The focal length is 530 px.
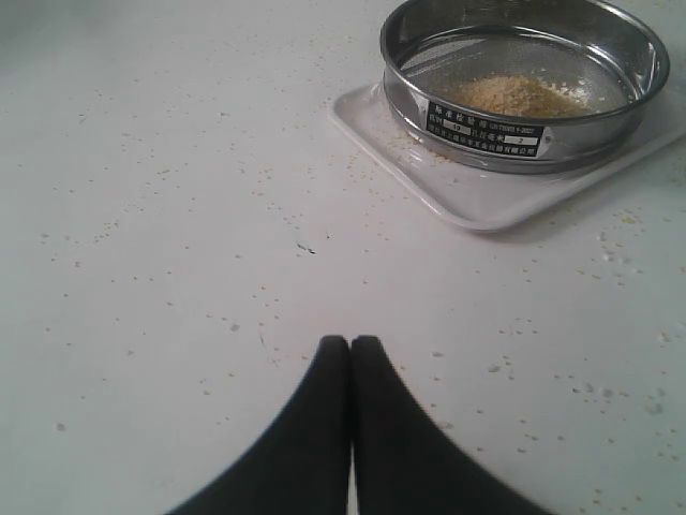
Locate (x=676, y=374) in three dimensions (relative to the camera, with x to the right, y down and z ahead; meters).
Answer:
(0.157, 0.066, 0.249)

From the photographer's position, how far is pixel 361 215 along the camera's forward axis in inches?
13.42

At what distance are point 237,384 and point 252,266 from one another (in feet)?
0.256

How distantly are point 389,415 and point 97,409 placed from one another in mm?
207

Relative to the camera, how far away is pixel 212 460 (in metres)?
0.224

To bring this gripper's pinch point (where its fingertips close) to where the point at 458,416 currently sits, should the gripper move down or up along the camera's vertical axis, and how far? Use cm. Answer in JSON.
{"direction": "down", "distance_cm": 4.9}

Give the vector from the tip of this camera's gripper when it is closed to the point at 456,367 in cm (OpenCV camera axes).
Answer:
(5.4, 3.2, 13.5)

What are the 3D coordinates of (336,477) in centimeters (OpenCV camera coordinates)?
(-0.1, 3.1, 6.7)

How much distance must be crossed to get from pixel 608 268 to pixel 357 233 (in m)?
0.145

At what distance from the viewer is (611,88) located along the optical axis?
0.413m

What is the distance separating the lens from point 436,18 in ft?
1.485

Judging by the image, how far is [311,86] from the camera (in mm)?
459

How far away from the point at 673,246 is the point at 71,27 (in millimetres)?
588

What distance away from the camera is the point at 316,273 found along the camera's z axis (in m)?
0.304

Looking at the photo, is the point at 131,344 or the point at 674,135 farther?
the point at 674,135

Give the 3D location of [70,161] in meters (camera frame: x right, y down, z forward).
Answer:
(-0.199, -0.053, 0.391)

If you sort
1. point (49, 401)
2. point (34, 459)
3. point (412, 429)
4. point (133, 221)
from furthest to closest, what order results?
point (133, 221)
point (49, 401)
point (34, 459)
point (412, 429)

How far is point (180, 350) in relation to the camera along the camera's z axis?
266 millimetres

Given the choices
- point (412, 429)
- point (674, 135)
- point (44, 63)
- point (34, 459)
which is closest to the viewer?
point (412, 429)

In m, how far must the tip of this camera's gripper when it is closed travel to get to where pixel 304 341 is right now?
0.152

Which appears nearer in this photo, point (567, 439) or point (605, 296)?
point (567, 439)

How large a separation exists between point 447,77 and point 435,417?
11.46 inches

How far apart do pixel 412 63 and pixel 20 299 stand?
333 mm

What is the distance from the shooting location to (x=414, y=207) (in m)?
0.345

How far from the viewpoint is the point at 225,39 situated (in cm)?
52.8

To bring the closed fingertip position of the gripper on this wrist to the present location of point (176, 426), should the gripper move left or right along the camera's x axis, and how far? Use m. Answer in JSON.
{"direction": "left", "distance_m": 0.075}
